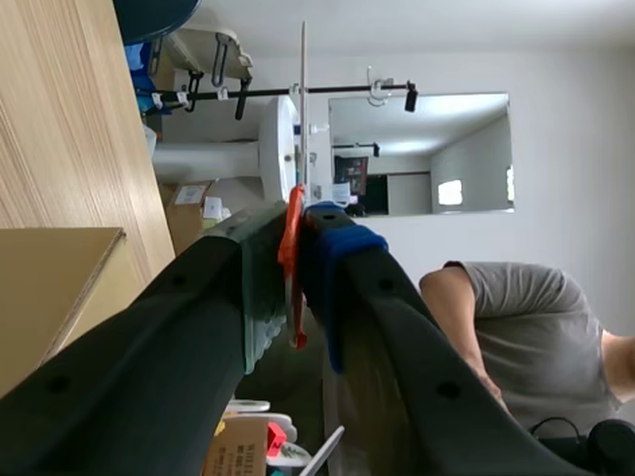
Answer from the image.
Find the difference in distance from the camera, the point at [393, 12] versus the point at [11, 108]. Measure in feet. 5.6 ft
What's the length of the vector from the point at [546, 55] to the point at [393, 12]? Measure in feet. 3.0 ft
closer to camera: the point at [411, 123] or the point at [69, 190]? the point at [69, 190]
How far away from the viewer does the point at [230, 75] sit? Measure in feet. 7.7 ft
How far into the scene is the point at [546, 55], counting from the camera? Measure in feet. 7.9 ft
